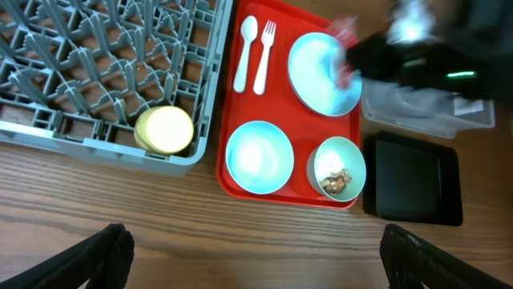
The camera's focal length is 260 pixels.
* **gripper advance to level with the small pale blue bowl at (259, 155):** 13.4 inches
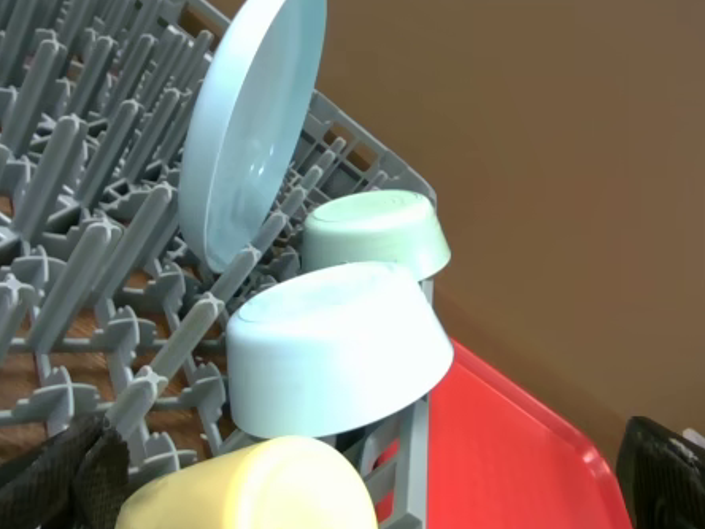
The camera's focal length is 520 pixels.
* **gripper advance to level with the small pale green round bowl at (377, 226):** 10.2 inches
